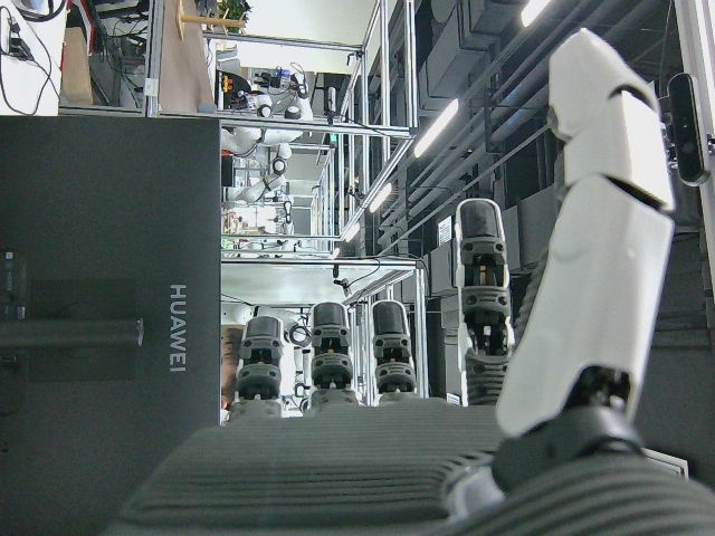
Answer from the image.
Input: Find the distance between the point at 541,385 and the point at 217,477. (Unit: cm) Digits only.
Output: 5.8
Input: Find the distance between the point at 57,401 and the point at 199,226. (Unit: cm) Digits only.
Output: 27.3
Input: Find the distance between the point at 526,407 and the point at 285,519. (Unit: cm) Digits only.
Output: 4.4
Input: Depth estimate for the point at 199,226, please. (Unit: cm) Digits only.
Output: 65.7
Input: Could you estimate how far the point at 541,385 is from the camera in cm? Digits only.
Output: 8.7
